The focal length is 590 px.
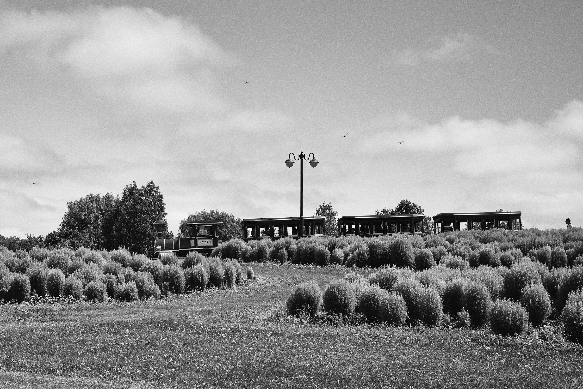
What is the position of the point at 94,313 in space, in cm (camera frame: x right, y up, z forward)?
(-555, -336, 1665)

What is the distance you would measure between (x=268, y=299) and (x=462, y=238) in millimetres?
18103

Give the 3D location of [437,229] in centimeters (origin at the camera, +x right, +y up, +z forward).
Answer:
(1145, -277, 4642)

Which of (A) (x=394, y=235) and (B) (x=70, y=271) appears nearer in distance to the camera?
(B) (x=70, y=271)

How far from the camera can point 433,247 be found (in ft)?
108

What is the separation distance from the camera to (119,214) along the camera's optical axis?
72099 mm

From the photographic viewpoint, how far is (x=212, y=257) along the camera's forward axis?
2572 cm

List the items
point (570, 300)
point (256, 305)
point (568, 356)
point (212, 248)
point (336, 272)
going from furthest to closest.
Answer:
point (212, 248), point (336, 272), point (256, 305), point (570, 300), point (568, 356)

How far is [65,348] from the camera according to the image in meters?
11.5

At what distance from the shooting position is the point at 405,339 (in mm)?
12964

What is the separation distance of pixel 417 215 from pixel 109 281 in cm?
3093

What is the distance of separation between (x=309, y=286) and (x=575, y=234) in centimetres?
2266

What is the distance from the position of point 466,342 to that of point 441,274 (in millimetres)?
7036

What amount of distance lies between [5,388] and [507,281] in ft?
46.5

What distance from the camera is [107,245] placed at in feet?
239

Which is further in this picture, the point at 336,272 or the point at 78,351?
the point at 336,272

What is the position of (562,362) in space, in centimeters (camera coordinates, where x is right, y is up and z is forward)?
(516, -320, 1125)

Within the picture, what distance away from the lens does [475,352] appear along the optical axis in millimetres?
11743

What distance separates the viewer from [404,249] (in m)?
30.1

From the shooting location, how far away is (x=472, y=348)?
12102 millimetres

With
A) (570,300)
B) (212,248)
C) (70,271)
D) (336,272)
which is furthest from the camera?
(212,248)

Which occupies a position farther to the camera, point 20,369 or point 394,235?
point 394,235

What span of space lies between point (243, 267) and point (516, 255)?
43.9 feet
